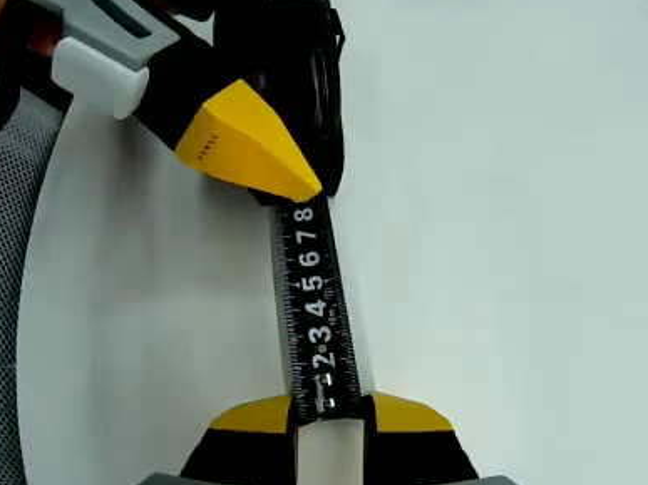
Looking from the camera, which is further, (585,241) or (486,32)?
(486,32)

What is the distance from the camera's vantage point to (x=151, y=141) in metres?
0.179

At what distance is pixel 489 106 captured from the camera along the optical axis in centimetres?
17.4

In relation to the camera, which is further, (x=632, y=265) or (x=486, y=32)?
(x=486, y=32)

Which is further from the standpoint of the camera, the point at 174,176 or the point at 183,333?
the point at 174,176

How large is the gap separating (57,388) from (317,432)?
13.1 centimetres

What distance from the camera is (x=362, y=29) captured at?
202 mm

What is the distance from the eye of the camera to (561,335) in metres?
0.129

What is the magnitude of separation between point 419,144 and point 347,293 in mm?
82

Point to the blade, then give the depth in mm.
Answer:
(308, 305), 120 mm

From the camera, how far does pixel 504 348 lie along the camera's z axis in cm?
13.0

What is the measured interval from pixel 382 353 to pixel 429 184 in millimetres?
79

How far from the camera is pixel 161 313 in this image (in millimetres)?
143

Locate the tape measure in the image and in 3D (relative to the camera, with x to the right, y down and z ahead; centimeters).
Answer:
(292, 62), at (-1.2, -6.7, 12.1)

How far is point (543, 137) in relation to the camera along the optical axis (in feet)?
0.543

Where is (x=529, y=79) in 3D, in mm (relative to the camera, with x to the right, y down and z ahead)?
(132, -103, 182)

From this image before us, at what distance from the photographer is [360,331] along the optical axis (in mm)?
137

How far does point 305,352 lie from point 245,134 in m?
0.074

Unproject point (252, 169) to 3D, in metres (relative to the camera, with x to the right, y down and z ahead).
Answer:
(-0.024, -0.024, 0.116)
